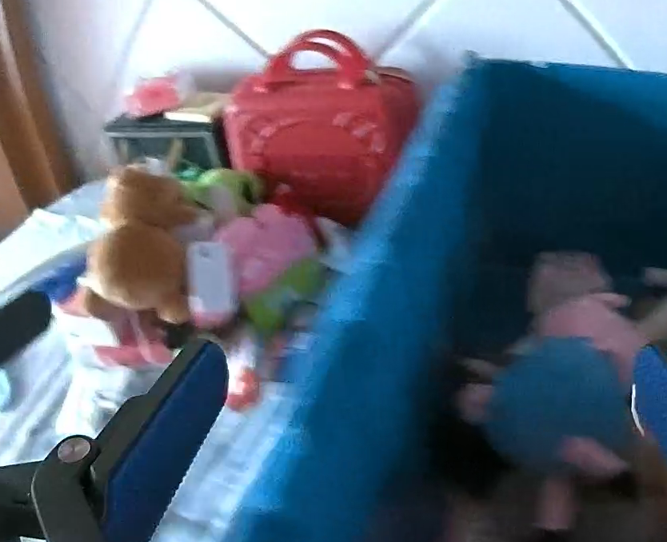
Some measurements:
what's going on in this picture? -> a gripper is held over a blue bin with soft toys inside, next to a heap of plush toys and a red case against a tiled wall.
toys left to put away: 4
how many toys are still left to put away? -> 4 toys
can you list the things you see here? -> a red case with handles, a pile of plush toys, a blue bin with more soft toys in it, and the gripper's fingers.
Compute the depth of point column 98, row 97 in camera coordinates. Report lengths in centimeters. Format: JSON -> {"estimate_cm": 99.6}
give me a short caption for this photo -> plush toys piled beside a blue bin, seen from a gripper's camera.
